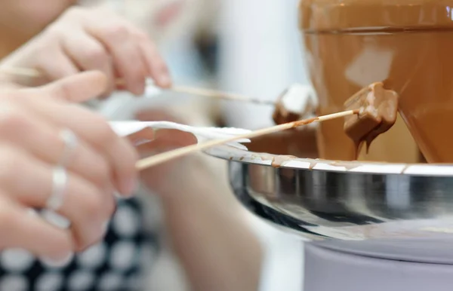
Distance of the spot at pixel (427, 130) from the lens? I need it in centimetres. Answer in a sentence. The distance from the camera to the spot at pixel (427, 130) is 40.9 centimetres.
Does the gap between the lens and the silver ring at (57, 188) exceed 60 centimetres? No
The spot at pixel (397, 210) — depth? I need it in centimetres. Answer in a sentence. The camera depth at the spot at pixel (397, 210) is 36.0 centimetres.
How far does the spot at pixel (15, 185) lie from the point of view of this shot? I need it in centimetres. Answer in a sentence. Measured from the camera, the spot at pixel (15, 185) is 36.7 centimetres away.
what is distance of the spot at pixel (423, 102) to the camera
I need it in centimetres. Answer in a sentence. Judging by eye, the spot at pixel (423, 102) is 41.0 centimetres from the camera.
